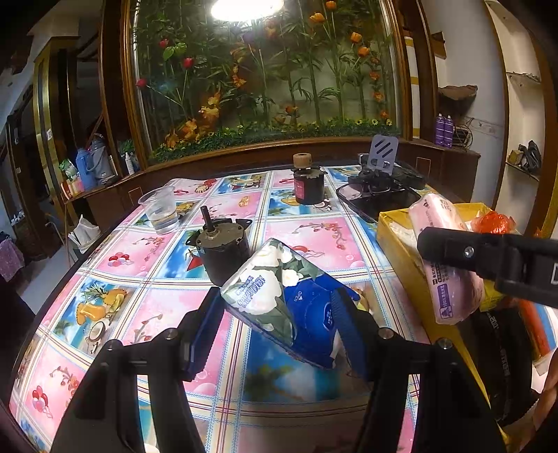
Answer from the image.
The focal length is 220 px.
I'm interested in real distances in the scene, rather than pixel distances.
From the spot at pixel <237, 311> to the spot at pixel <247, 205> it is 34 cm.
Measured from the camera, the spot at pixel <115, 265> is 29 cm away.
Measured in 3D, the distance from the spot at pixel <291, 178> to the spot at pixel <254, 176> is 12 cm.
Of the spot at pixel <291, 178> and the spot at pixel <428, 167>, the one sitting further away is the spot at pixel <428, 167>.
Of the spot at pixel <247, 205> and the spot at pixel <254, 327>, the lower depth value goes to the spot at pixel <254, 327>.
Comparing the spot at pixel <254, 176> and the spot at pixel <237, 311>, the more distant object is the spot at pixel <254, 176>.
